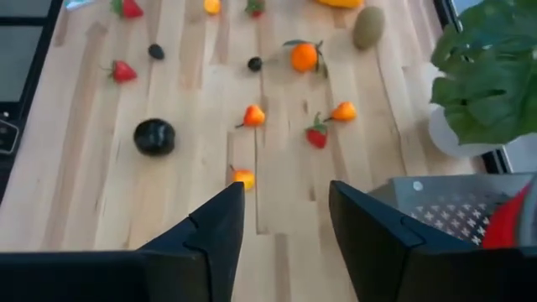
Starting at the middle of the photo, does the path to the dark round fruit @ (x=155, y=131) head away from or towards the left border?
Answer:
towards
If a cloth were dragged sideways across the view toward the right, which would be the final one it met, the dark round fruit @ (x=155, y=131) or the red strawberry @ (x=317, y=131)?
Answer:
the red strawberry
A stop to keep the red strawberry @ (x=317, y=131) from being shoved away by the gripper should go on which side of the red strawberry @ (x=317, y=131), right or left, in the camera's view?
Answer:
right
